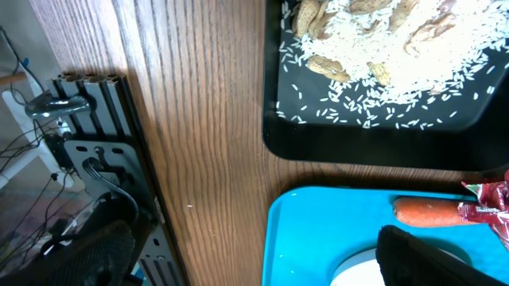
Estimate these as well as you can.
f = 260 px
* **end effector tip to the red wrapper distance:** 23.9 cm
* **TCP lateral offset to the teal tray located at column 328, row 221:** right: 8.6 cm
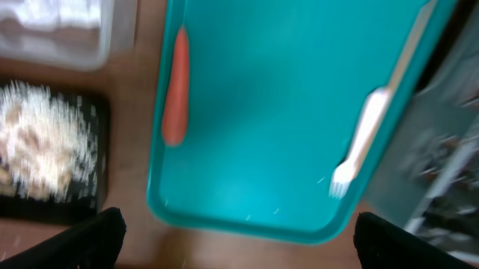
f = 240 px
* **end effector tip to the carrot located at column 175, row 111 distance:** 21.6 cm
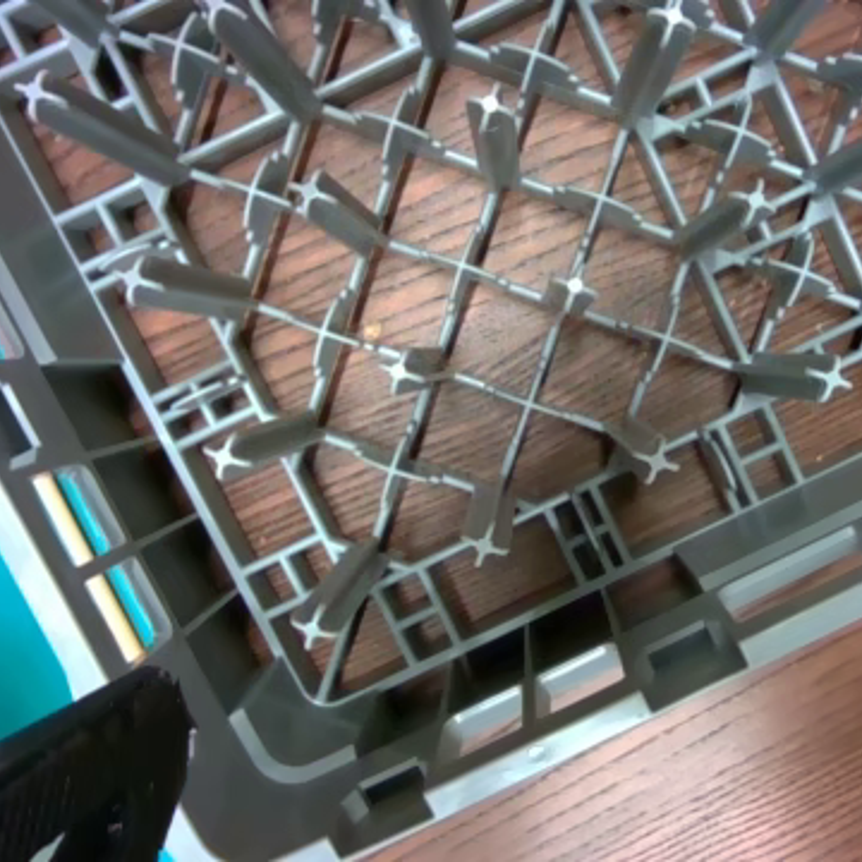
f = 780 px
* **end effector tip to the grey rack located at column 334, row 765 distance:** 18.2 cm
